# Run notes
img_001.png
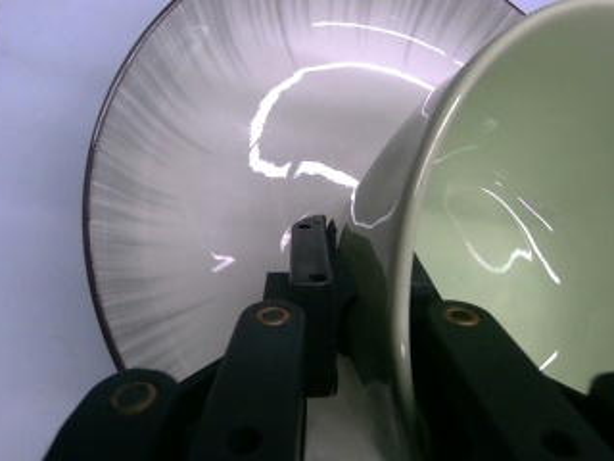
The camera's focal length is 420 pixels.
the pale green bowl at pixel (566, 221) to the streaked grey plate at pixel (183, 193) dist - 4.6 inches
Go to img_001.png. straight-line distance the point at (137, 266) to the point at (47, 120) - 2.3 inches
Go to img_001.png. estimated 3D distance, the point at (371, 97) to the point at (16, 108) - 4.5 inches
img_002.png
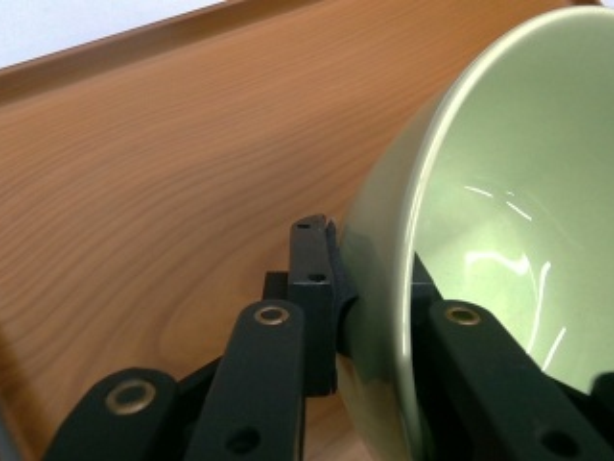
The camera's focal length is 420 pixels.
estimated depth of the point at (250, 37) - 8.0 inches
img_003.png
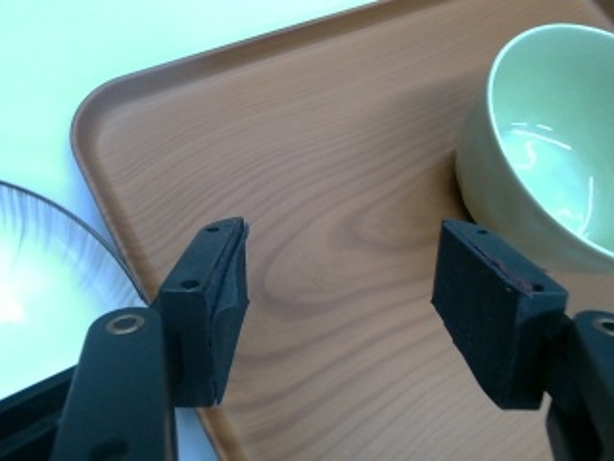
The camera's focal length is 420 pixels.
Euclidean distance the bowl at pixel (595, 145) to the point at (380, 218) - 5.1 inches
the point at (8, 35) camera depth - 8.0 inches
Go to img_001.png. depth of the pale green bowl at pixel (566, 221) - 5.0 inches
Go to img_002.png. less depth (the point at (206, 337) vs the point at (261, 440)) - the point at (261, 440)
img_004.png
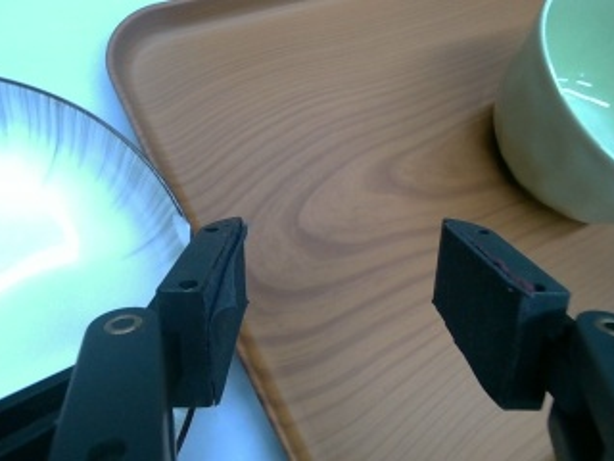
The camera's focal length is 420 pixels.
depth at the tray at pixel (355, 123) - 8.3 inches
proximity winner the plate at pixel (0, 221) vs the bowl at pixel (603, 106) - the plate
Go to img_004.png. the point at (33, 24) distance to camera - 7.2 inches
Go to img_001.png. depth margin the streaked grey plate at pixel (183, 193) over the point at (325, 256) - 1.4 inches
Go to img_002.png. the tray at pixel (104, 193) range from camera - 6.4 inches
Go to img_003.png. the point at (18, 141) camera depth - 7.3 inches
